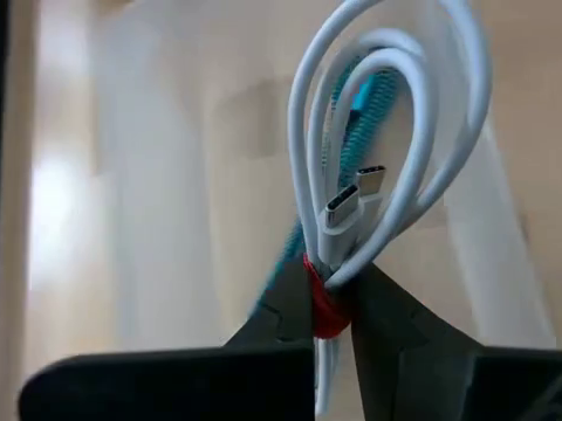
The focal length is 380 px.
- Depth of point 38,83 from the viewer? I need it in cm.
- 24.5 centimeters
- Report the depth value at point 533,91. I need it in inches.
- 6.1 inches
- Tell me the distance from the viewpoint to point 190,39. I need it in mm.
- 213 millimeters
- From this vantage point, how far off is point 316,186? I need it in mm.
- 90 millimeters
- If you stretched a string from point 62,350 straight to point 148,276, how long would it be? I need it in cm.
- 6.4 centimeters
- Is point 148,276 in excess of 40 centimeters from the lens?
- no
